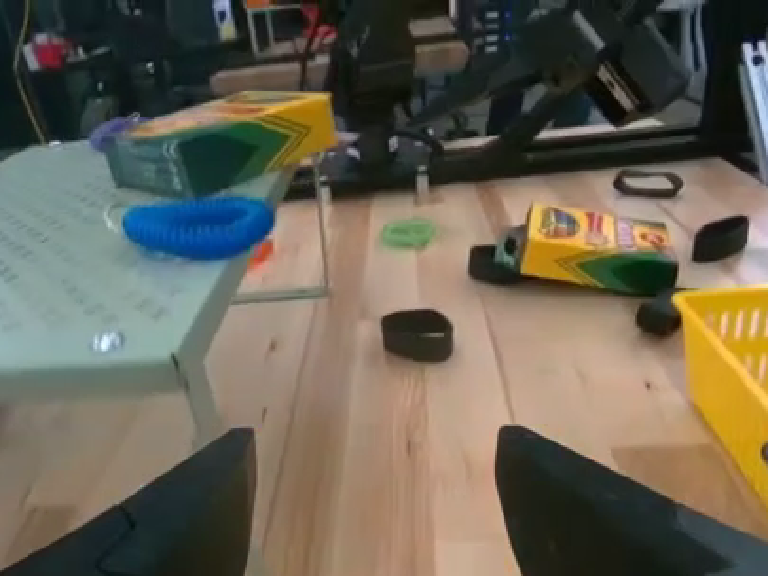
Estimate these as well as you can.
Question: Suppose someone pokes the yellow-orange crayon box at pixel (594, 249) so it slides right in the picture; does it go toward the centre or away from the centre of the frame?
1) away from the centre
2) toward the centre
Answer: 1

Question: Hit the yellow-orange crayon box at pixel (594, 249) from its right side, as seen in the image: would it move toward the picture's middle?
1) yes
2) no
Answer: 1

